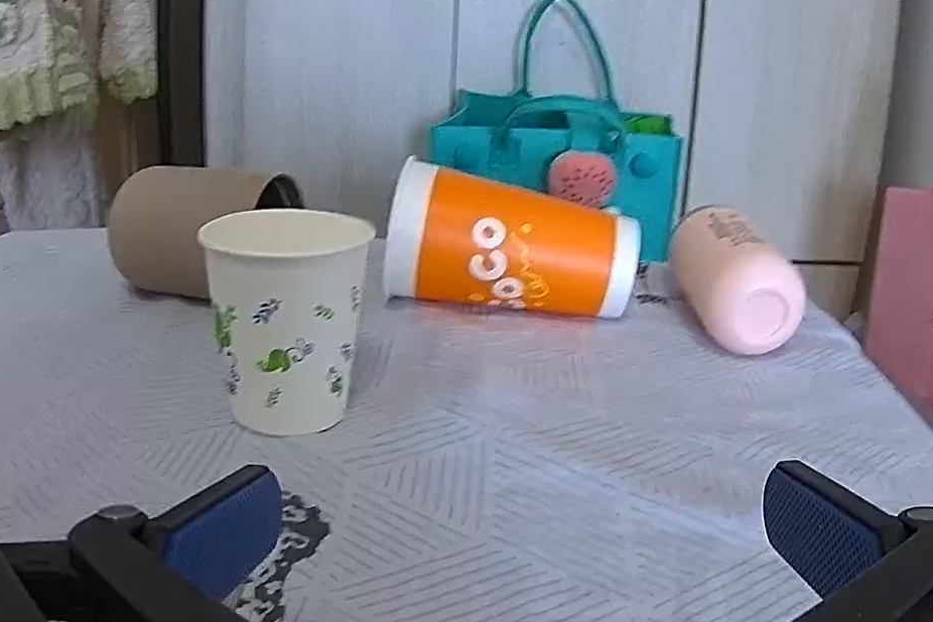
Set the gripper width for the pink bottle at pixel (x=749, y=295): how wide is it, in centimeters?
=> 5.6 cm
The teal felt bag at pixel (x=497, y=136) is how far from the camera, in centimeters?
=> 83.7 cm
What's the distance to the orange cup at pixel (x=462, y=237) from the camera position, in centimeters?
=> 39.6 cm
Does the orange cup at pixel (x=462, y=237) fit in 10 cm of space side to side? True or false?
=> true
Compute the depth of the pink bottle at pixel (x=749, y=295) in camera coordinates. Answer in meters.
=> 0.384 m
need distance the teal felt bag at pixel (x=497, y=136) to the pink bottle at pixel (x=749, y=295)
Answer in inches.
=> 20.1 in
